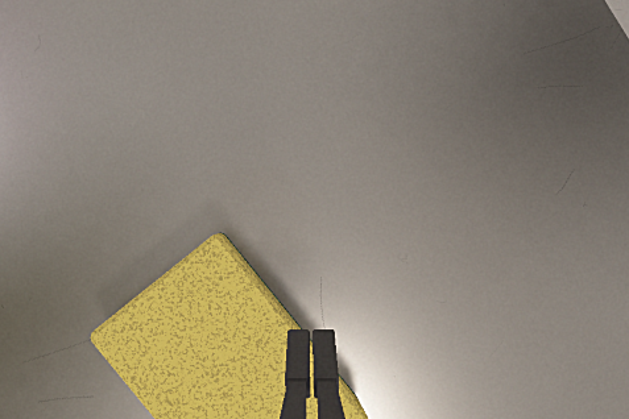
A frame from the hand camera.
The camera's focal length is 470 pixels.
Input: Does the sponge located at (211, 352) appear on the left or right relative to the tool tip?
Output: Left
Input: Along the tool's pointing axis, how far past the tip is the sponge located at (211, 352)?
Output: Approximately 56 mm
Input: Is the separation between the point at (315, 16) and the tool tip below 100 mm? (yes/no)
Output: No
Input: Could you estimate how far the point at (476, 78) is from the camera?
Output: Approximately 242 mm
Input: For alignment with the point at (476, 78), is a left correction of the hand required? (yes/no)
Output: No
